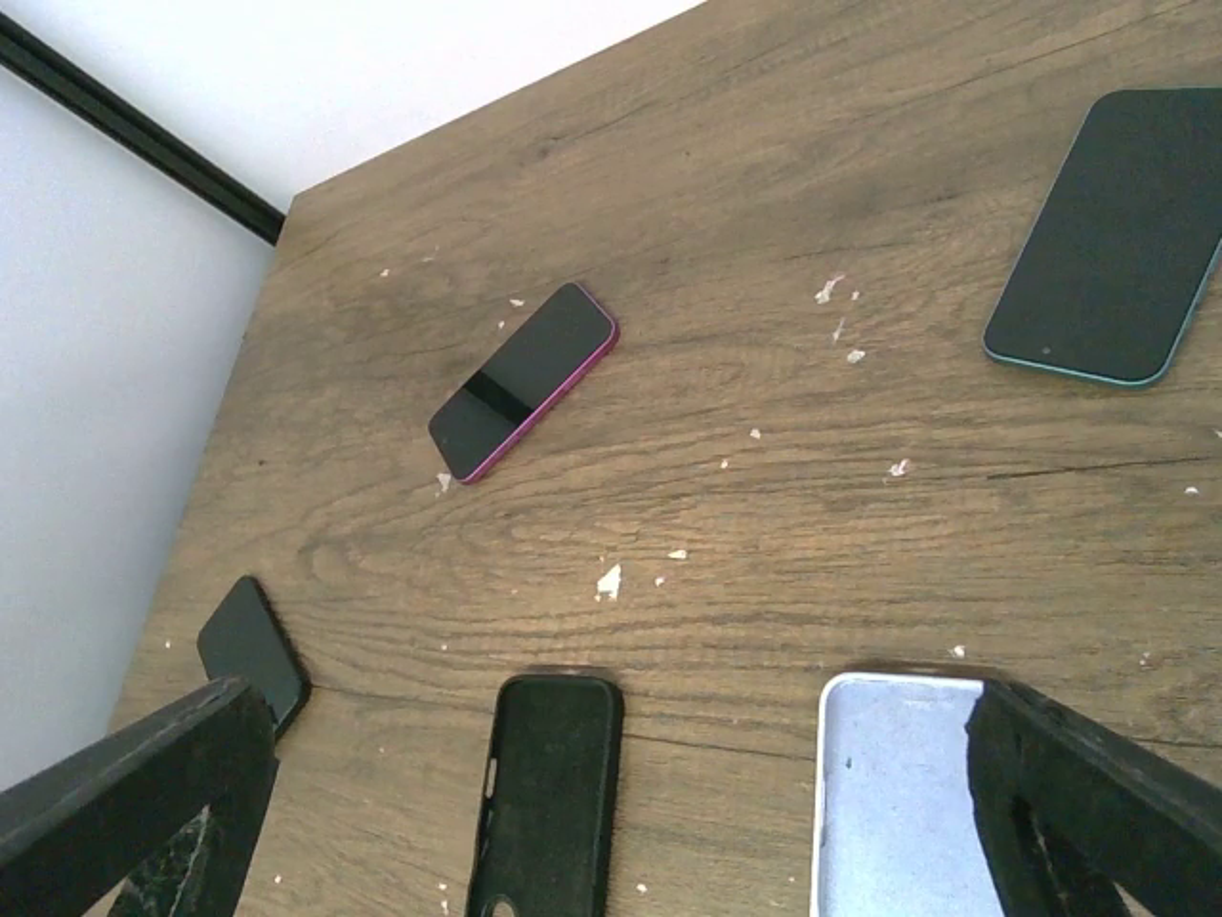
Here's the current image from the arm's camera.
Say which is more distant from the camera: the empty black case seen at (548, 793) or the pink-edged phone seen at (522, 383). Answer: the pink-edged phone
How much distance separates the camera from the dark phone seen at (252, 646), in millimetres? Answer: 548mm
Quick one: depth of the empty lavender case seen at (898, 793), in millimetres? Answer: 291mm
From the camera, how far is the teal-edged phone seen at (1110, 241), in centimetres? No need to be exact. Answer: 32cm
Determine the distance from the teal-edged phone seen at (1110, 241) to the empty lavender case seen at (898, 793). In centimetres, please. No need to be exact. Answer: 25cm
